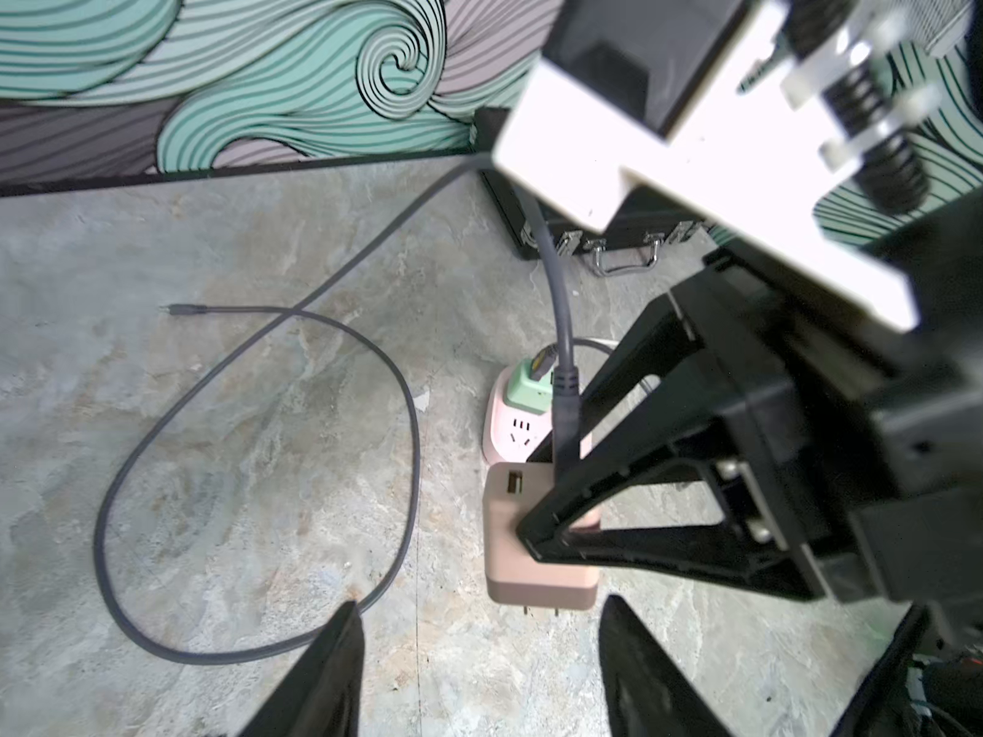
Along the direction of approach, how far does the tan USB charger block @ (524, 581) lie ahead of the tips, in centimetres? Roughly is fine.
That'd be 4 centimetres.

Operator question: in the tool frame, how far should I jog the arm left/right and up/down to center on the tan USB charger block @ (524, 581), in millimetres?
You'd move 15 millimetres to the right and 39 millimetres down.

